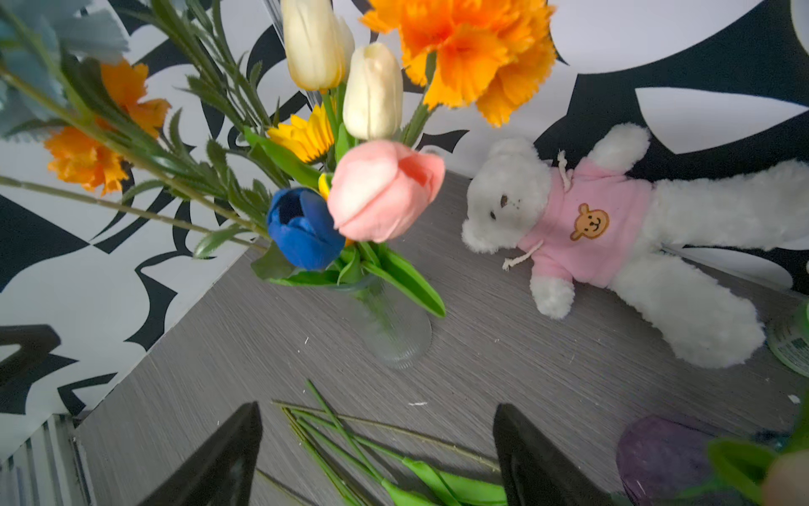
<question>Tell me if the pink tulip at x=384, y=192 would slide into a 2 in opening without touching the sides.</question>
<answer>Yes</answer>
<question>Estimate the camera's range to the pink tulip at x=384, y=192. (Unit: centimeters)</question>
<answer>9.2</answer>
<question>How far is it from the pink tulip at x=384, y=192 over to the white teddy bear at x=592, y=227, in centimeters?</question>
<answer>31.7</answer>
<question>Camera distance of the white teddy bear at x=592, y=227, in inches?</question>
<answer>12.3</answer>
